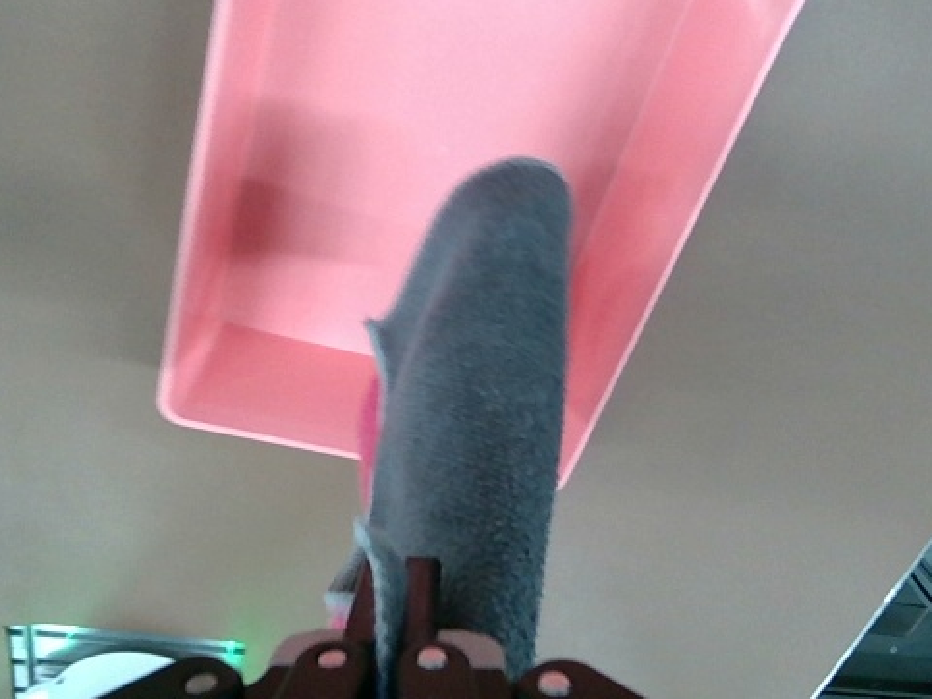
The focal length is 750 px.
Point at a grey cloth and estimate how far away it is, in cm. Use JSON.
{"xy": [469, 346], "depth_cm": 18.6}
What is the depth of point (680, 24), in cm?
41.9
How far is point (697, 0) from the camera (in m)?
0.41
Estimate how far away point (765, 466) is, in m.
0.59
